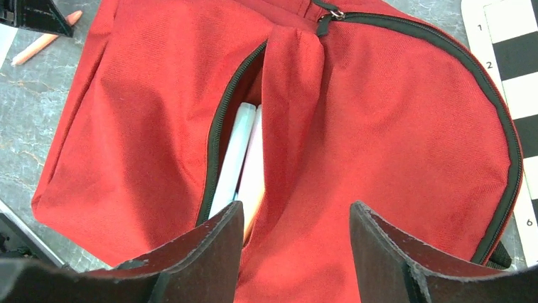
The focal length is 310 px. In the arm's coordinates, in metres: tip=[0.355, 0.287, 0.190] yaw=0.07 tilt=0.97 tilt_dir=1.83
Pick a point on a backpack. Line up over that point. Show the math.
Backpack: at (390, 135)
Where the gripper would land: (335, 199)
Gap right in the picture ≈ 0.047 m
Gap up in the picture ≈ 0.053 m
Picture right, in the arm's axes = (cos(yaw), sin(yaw)) = (cos(0.07), sin(0.07)) = (0.998, 0.070)
Picture up, in the arm's axes = (-sin(yaw), cos(yaw)) = (-0.070, 0.998)
Move = gap right × picture right + gap up × picture up = 0.047 × (0.998, 0.070) + 0.053 × (-0.070, 0.998) = (0.043, 0.056) m
New position = tip + move = (0.355, 0.287) + (0.043, 0.056) = (0.398, 0.343) m
Distance to move = √(0.043² + 0.056²) = 0.071 m
Already lined up (within 0.02 m)? 0.071 ≥ 0.02, so no
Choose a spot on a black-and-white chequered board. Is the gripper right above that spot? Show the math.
Black-and-white chequered board: at (524, 32)
Where the gripper would land: (335, 199)
Gap right in the picture ≈ 0.168 m
Gap up in the picture ≈ 0.152 m
Picture right, in the arm's axes = (cos(yaw), sin(yaw)) = (cos(0.07), sin(0.07)) = (0.998, 0.070)
Picture up, in the arm's axes = (-sin(yaw), cos(yaw)) = (-0.070, 0.998)
Move = gap right × picture right + gap up × picture up = 0.168 × (0.998, 0.070) + 0.152 × (-0.070, 0.998) = (0.157, 0.163) m
New position = tip + move = (0.355, 0.287) + (0.157, 0.163) = (0.512, 0.450) m
Distance to move = √(0.157² + 0.163²) = 0.226 m
Lined up (within 0.02 m)? 0.226 ≥ 0.02, so no
